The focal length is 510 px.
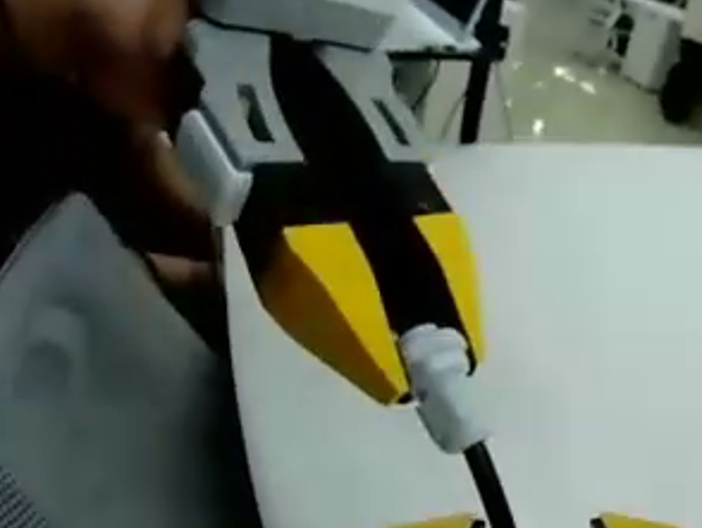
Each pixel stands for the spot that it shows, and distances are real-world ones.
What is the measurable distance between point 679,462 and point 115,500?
385 mm

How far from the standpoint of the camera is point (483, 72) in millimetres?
782

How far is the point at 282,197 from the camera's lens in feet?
0.425

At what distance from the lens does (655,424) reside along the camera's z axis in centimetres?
32.8

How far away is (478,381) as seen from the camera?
0.373 metres

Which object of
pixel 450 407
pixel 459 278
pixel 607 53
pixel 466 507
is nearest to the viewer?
pixel 450 407

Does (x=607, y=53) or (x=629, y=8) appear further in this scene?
(x=607, y=53)

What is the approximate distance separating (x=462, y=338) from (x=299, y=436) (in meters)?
0.244

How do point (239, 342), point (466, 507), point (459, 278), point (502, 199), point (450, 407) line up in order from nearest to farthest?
1. point (450, 407)
2. point (459, 278)
3. point (466, 507)
4. point (239, 342)
5. point (502, 199)

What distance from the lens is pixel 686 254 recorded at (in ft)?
1.664

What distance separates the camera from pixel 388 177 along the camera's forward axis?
0.151 metres

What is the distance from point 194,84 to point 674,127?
3811mm

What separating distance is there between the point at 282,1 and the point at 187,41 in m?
0.033

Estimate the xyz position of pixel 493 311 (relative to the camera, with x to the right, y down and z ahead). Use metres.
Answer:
(0.125, 0.043, 0.434)

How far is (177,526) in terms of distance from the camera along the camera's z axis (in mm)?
271

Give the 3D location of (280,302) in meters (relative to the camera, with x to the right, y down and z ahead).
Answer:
(-0.019, 0.010, 0.134)

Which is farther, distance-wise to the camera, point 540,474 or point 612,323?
point 612,323

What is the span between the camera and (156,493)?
277 mm

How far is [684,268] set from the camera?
0.485m

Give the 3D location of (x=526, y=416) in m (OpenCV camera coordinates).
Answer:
(0.125, 0.114, 0.344)

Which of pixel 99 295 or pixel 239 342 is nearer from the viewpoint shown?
pixel 99 295

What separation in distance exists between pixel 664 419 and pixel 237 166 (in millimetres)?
371

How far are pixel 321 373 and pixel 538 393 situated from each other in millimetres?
168
